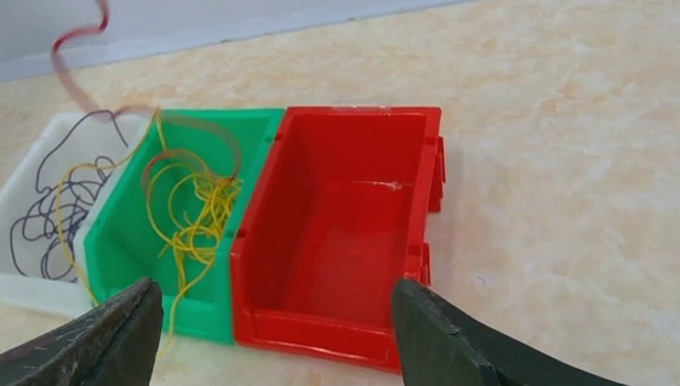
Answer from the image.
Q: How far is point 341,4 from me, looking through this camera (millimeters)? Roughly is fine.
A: 641 mm
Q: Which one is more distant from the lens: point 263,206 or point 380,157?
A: point 380,157
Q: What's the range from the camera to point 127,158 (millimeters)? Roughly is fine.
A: 418 mm
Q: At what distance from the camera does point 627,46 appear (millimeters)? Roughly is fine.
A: 500 mm
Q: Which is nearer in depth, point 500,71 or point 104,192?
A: point 104,192
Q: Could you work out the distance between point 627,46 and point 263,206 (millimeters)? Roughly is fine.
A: 368 mm
